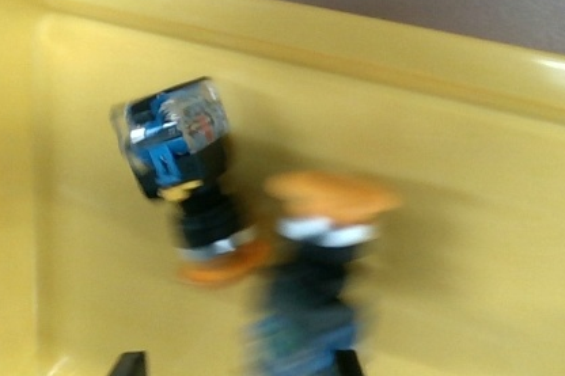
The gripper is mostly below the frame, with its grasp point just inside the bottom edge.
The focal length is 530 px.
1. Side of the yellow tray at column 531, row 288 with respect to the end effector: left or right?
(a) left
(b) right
b
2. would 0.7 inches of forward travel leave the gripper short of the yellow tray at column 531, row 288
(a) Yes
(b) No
a
